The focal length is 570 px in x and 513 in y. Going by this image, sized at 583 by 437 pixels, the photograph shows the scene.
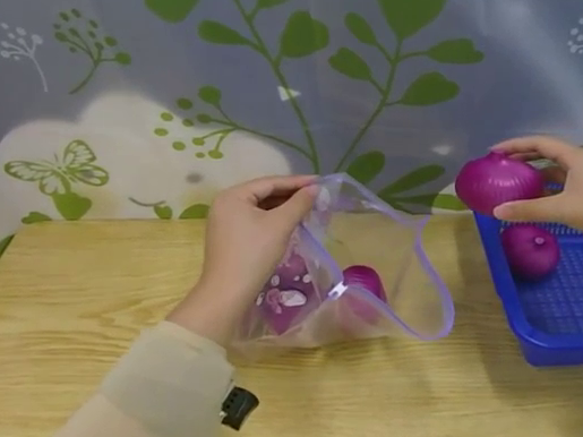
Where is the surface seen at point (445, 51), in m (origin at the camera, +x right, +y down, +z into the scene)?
(0.150, -0.182, 0.528)

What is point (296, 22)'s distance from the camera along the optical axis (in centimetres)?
53.5

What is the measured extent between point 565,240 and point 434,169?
0.195 meters

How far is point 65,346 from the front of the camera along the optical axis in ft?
2.173

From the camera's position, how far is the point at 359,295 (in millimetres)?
479

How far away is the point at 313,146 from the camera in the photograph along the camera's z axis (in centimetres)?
67.0

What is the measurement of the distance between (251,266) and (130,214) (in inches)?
16.15

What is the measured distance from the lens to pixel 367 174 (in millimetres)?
708

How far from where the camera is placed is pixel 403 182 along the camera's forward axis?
0.716m

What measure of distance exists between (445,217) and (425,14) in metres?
0.329

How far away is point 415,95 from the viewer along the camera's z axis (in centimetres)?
58.8

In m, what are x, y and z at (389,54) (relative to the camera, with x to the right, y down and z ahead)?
(0.096, -0.181, 0.543)

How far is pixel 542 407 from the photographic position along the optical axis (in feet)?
1.826

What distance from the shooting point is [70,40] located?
1.927 feet

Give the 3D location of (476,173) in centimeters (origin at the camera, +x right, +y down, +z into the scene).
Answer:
(16.3, -4.3, 48.6)
